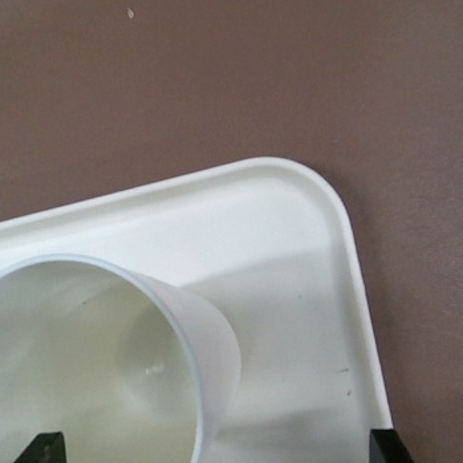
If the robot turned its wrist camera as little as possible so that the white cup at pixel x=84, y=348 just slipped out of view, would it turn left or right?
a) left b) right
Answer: b
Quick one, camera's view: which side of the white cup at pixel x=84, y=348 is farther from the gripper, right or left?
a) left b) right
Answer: a
